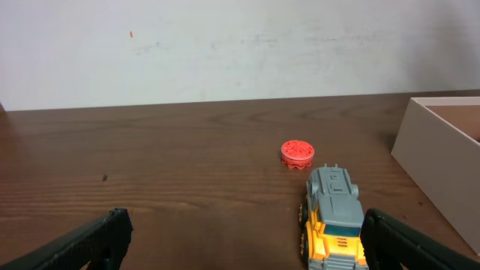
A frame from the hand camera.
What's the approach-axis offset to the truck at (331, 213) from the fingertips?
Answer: 9.8 centimeters ahead.
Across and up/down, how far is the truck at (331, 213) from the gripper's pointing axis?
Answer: The alignment correction needed for the truck at (331, 213) in the gripper's frame is 8.2 centimeters to the right and 9.1 centimeters down.
